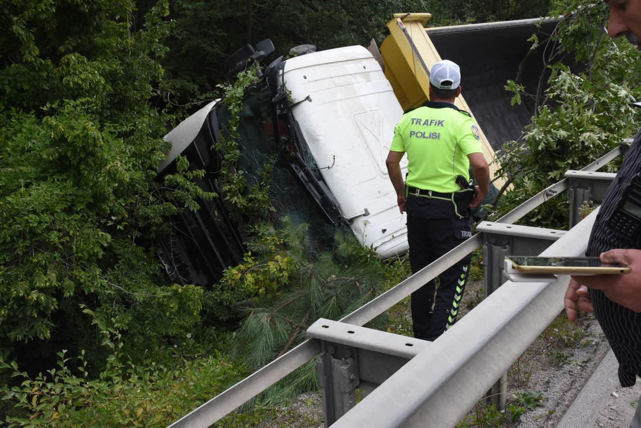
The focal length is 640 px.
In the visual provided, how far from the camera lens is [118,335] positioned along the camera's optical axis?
3.90 m

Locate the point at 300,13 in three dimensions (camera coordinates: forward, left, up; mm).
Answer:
(11945, 366, 3727)

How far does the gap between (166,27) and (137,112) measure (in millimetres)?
958

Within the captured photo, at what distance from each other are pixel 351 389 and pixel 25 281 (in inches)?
141

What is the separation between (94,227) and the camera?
4938 millimetres

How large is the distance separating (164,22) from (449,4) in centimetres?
1057

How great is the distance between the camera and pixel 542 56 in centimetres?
1082

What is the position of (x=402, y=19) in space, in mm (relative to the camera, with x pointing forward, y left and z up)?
(7617, -975, 2301)

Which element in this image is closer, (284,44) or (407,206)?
(407,206)

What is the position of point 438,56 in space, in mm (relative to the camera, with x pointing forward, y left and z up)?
(7535, -1384, 1848)

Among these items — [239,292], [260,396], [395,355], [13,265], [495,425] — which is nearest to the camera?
[395,355]

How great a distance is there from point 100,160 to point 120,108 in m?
1.54

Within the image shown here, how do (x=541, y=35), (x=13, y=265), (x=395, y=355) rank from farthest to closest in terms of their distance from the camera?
1. (x=541, y=35)
2. (x=13, y=265)
3. (x=395, y=355)

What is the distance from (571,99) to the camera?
197 inches

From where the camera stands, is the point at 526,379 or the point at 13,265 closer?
the point at 526,379

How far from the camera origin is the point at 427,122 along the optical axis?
13.5ft

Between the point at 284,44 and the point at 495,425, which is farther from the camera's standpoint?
the point at 284,44

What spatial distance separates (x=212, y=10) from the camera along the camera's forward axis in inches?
439

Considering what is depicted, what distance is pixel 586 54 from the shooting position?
5852 millimetres

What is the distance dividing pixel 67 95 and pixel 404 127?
9.96 feet

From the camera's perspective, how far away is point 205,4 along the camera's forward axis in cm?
1112

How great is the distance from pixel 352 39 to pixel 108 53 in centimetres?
706

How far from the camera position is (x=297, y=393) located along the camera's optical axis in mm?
3621
